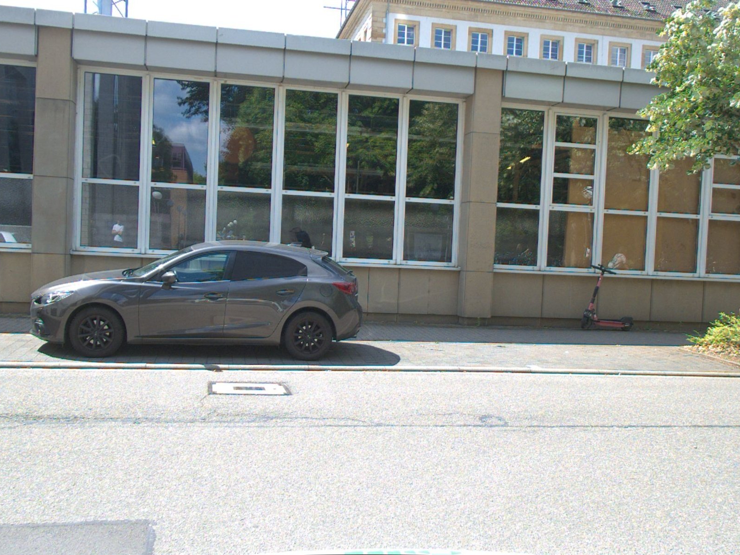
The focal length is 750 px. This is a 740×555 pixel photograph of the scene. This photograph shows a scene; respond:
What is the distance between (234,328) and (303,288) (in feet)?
3.33

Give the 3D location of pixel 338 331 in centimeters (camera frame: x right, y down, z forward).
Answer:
(-42, 69, 997)

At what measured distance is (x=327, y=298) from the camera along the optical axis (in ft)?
32.2

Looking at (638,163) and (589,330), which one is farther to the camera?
(638,163)

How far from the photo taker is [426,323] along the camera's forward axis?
1426cm

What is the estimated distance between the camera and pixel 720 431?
6865mm

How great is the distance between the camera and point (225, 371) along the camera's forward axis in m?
9.05

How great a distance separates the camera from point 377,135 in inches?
614

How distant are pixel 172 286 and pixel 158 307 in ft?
0.98

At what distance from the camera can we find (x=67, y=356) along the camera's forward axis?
9.39 metres

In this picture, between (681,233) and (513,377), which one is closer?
(513,377)

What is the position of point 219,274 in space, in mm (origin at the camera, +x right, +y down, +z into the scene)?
(-2242, -50, 11120)

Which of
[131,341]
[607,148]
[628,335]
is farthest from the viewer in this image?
[607,148]

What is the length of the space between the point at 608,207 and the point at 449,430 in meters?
10.0

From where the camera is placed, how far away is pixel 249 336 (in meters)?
9.75

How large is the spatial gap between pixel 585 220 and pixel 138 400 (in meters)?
10.6

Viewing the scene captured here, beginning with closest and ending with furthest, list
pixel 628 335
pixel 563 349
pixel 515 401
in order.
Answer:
pixel 515 401 → pixel 563 349 → pixel 628 335

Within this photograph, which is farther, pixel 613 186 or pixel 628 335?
pixel 613 186

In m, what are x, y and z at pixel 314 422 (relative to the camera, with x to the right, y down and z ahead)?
(-0.49, 1.22, 6.61)

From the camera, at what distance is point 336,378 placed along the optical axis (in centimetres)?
884

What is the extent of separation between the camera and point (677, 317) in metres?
15.3

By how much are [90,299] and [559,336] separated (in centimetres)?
796

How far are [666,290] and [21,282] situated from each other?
1230 centimetres
